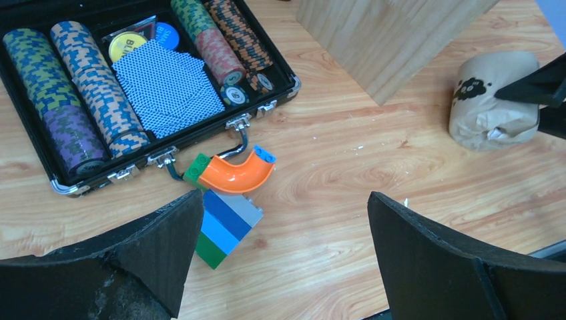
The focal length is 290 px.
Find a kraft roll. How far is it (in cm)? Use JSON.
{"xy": [494, 123], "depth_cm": 40.1}
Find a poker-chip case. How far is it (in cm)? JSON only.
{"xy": [105, 16], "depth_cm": 35.8}
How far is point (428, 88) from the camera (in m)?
0.49
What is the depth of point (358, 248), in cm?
36.9
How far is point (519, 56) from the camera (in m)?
0.41
